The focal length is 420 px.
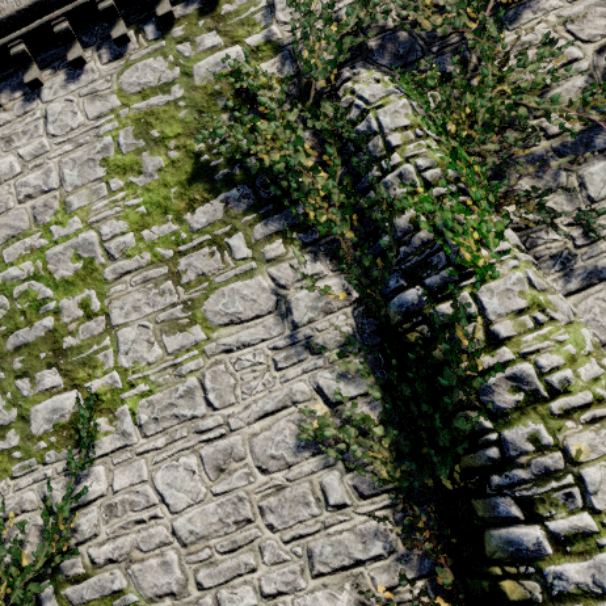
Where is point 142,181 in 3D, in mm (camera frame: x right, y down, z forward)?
(-3029, -2252, 7794)

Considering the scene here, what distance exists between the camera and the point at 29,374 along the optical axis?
7.21m

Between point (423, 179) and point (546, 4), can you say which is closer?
point (423, 179)

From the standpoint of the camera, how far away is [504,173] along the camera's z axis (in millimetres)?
6682

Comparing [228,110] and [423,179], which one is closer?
[423,179]

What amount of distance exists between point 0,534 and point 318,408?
229 inches

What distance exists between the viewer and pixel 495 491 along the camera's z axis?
5467 mm

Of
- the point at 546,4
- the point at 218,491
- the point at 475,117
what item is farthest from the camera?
the point at 546,4

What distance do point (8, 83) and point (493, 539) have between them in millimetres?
11927

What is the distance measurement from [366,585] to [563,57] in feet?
28.4

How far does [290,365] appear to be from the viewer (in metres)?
6.79

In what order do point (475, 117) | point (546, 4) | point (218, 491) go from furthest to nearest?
point (546, 4) > point (475, 117) > point (218, 491)

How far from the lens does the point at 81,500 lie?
6.65 m

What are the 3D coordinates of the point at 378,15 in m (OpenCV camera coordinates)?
(1.27, -4.95, 7.58)

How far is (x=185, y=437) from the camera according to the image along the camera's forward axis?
6710mm

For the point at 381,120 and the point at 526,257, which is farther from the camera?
the point at 381,120

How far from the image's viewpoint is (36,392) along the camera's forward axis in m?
7.13

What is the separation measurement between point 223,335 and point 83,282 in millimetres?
2875

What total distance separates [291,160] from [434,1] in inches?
159

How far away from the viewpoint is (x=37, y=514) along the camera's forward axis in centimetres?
667

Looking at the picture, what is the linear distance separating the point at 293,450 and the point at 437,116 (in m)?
6.08

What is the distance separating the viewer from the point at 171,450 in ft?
21.9

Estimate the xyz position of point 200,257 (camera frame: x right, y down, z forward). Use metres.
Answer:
(-1.84, -0.78, 7.35)
